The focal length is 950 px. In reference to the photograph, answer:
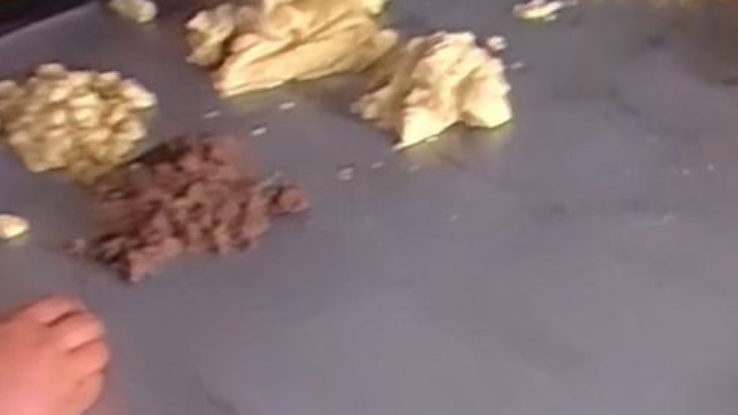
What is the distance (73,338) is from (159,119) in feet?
1.270

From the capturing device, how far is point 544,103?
3.049ft

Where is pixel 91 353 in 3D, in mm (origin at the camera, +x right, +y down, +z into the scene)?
(-188, 100, 673)

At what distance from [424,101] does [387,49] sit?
17.6 centimetres

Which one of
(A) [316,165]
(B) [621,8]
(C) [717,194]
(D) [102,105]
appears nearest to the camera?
(C) [717,194]

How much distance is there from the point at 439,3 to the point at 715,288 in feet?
2.062

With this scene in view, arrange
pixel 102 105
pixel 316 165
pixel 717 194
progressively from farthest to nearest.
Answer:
pixel 102 105, pixel 316 165, pixel 717 194

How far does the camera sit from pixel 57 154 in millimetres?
955

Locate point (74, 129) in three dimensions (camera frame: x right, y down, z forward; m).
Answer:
(-0.287, -0.076, 0.979)

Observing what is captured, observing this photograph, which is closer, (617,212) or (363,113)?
(617,212)

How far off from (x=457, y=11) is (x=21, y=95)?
1.646 ft

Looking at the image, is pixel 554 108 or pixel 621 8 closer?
pixel 554 108

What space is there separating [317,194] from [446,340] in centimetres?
19.9

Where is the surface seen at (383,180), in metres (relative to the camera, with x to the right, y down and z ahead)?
(0.013, -0.025, 0.878)

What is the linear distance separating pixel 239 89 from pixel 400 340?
387 millimetres

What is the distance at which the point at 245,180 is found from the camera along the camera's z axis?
81.0 centimetres

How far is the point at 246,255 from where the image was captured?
0.810m

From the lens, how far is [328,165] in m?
0.898

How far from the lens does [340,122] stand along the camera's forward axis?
3.133ft

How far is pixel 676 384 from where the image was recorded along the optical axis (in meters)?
0.590

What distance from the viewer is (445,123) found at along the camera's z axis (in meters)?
0.904

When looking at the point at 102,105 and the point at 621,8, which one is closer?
the point at 102,105

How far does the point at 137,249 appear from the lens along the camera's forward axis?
799mm
